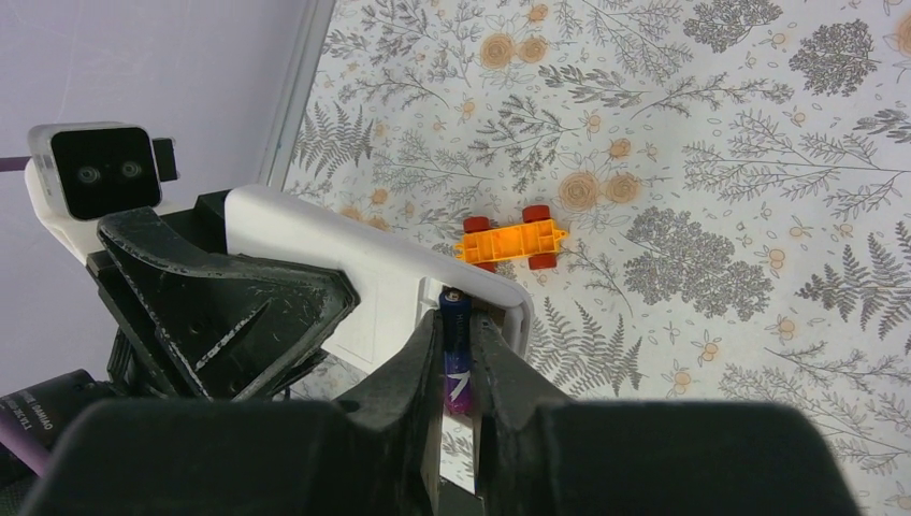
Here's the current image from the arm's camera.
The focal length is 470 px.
The blocky orange toy car, left of the hand or right of it? Return JSON.
Answer: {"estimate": "right"}
How far left or right should I steer the arm to line up with the blue-purple battery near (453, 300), in millimeters? Return JSON. Count right as positive.
Answer: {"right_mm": -1}
find the forward offset of the blocky orange toy car from the fingertips along the gripper's axis
In millimeters, please. Return JSON.
Answer: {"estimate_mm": 231}
